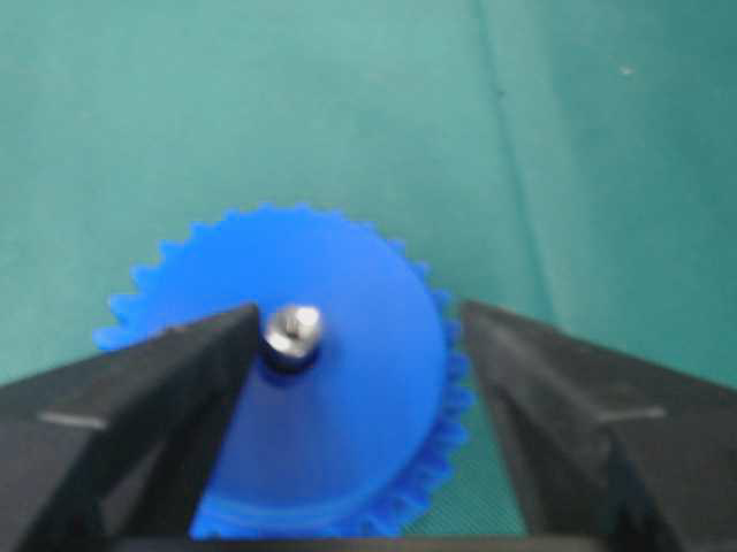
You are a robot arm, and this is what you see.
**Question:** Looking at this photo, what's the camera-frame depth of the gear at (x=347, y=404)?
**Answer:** 15.3 centimeters.

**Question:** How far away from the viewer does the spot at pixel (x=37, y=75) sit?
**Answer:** 23.2 centimeters.

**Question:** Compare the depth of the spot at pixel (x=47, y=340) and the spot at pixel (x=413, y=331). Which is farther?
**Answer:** The spot at pixel (x=47, y=340).

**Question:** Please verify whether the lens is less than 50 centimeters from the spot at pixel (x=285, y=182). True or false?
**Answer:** True.

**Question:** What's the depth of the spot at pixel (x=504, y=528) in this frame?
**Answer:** 19.2 centimeters.

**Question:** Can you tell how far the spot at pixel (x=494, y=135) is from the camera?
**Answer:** 23.6 centimeters.

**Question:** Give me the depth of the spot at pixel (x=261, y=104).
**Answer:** 23.3 centimeters.

